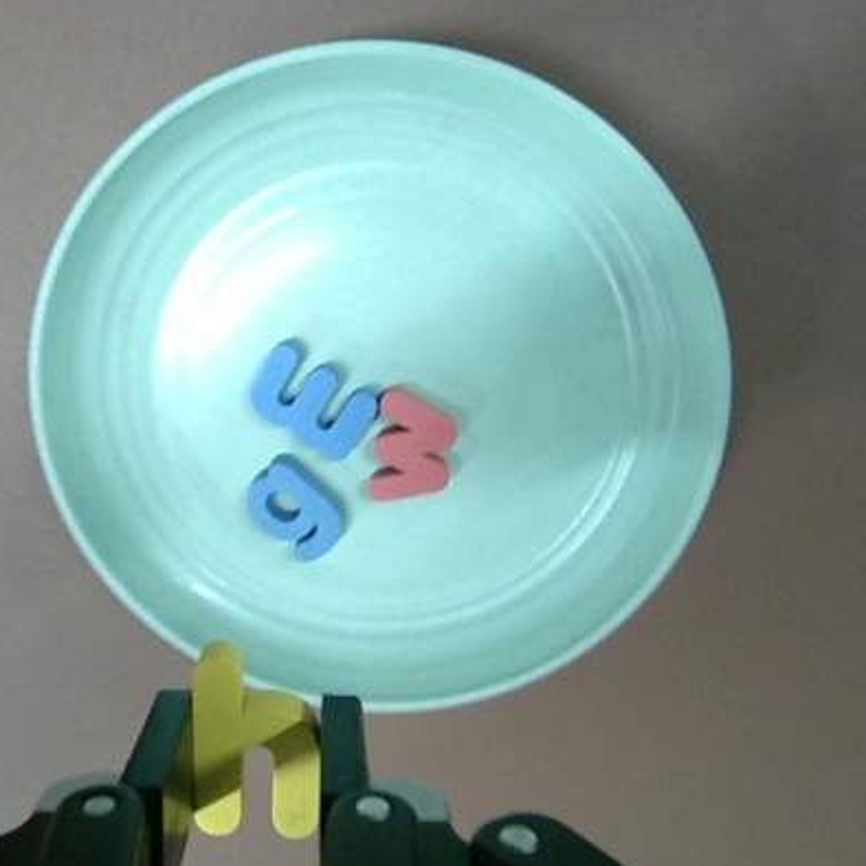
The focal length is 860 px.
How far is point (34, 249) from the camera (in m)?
0.267
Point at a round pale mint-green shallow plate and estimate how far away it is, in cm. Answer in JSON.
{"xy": [403, 207], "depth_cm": 24.1}
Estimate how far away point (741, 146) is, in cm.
23.1
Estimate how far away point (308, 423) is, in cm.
26.5
